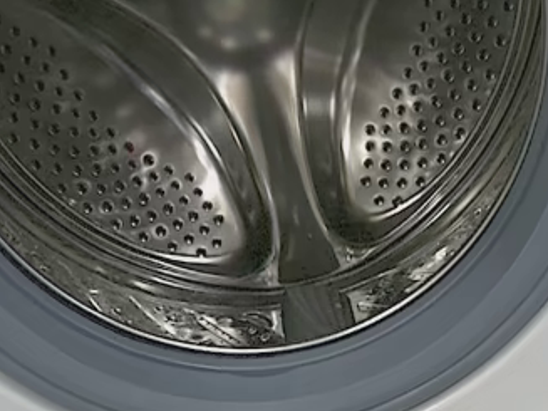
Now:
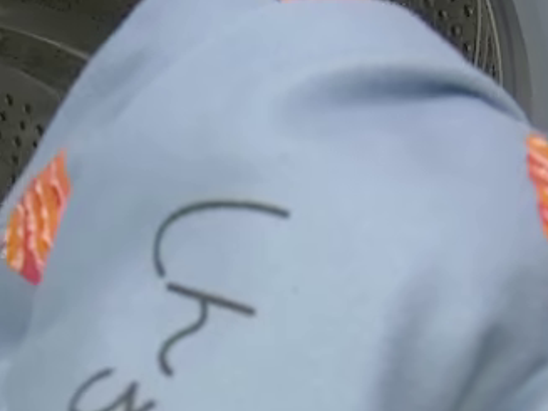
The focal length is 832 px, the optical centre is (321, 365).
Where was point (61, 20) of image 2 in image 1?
out of view
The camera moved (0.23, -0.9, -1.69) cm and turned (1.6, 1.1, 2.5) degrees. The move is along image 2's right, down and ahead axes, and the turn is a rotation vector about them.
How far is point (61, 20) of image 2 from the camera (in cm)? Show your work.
In image 1: out of view, so can't triangulate
Estimated depth ≈ 61.1 cm
